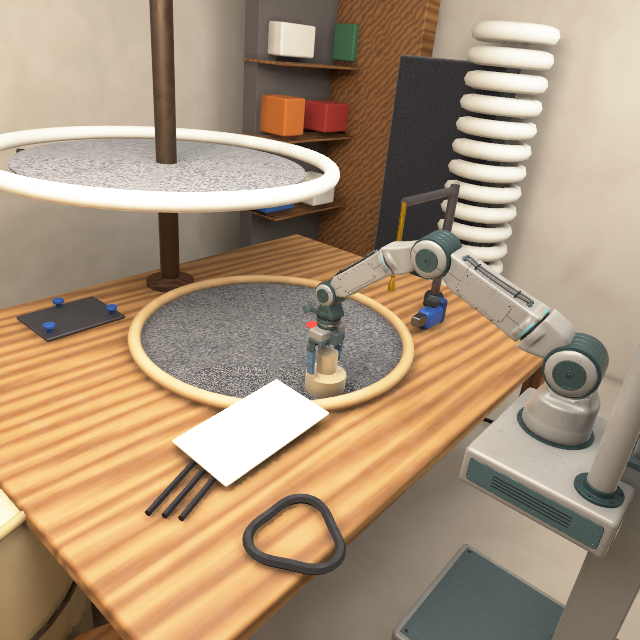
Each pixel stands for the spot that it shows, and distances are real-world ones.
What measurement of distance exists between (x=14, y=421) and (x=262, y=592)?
0.806m

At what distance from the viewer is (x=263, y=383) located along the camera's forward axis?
164.0 centimetres

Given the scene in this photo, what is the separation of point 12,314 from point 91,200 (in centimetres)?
70.0

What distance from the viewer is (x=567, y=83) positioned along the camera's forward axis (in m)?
3.048

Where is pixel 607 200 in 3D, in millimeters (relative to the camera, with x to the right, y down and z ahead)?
(1599, -665, 3082)

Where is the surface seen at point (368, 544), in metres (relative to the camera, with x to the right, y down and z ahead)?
(0.180, 0.834, 2.060)

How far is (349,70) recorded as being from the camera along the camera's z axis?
12.101 feet

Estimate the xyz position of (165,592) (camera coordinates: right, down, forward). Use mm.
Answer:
(-282, 497, 1010)

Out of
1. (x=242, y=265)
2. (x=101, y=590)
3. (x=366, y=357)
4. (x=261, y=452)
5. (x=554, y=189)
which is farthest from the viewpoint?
(x=554, y=189)

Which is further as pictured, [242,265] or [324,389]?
[242,265]

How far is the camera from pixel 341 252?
9.236 ft

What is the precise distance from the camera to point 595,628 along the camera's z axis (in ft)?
4.038

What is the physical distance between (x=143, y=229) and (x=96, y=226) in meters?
0.318

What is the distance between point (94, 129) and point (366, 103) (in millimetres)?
1901

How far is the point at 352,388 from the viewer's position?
5.439 feet

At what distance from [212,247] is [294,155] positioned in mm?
1701

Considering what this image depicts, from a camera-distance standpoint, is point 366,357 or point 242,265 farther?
point 242,265

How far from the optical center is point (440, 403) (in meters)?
1.648

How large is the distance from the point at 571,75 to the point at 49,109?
2766 millimetres

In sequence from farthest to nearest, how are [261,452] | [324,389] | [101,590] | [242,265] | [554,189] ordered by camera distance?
1. [554,189]
2. [242,265]
3. [324,389]
4. [261,452]
5. [101,590]

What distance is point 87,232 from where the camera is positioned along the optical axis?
10.505ft

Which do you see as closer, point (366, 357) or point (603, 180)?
point (366, 357)

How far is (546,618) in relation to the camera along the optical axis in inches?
61.48
